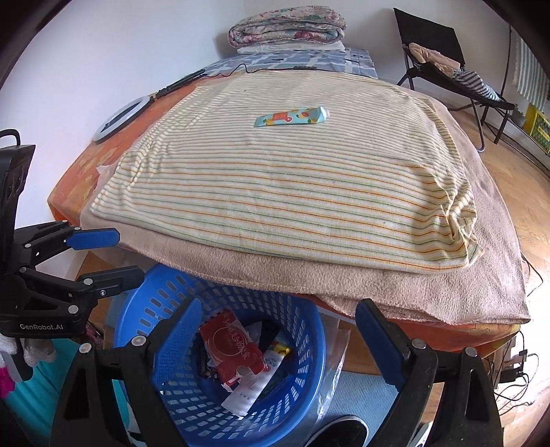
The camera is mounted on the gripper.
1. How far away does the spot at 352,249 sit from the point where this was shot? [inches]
Approx. 6.3 in.
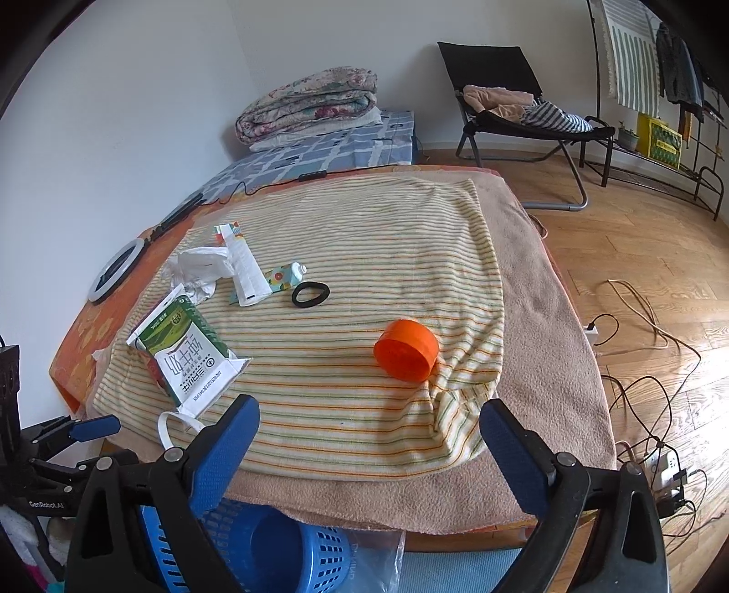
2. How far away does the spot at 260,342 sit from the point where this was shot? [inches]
Approx. 10.7 in.
